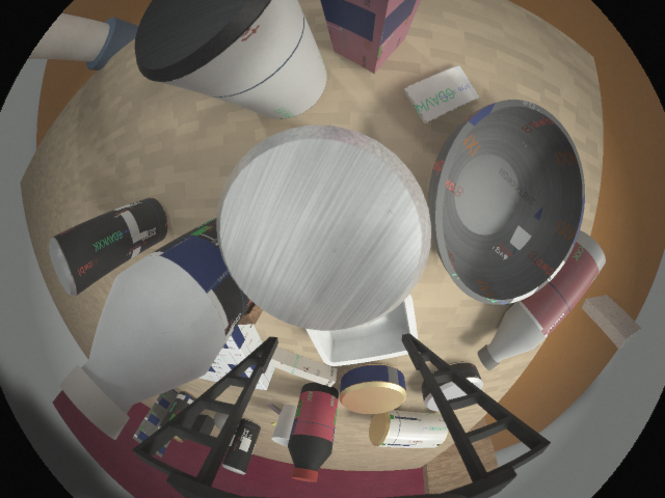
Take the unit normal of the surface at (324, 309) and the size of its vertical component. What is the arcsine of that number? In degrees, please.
approximately 90 deg
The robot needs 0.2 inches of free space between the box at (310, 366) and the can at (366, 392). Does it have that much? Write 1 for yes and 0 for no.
1
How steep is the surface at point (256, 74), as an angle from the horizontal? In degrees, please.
approximately 90 deg
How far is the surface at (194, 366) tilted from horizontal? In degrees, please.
approximately 62 deg
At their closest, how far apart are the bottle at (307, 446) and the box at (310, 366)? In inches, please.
approximately 1.2 inches
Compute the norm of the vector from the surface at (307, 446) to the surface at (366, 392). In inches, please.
approximately 3.8 inches
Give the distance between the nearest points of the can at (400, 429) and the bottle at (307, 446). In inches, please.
approximately 3.0 inches
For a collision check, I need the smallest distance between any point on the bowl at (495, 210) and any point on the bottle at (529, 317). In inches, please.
approximately 1.6 inches
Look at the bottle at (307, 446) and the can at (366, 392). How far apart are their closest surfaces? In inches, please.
approximately 0.5 inches
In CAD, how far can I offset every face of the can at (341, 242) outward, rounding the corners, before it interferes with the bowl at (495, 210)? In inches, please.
approximately 0.9 inches
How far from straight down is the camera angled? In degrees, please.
approximately 24 deg
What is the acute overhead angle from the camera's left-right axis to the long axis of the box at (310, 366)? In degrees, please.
approximately 23 deg
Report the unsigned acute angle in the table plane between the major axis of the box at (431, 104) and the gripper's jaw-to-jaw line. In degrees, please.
approximately 31 deg
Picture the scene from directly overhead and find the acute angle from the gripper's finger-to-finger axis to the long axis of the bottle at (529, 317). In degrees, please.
approximately 53 deg
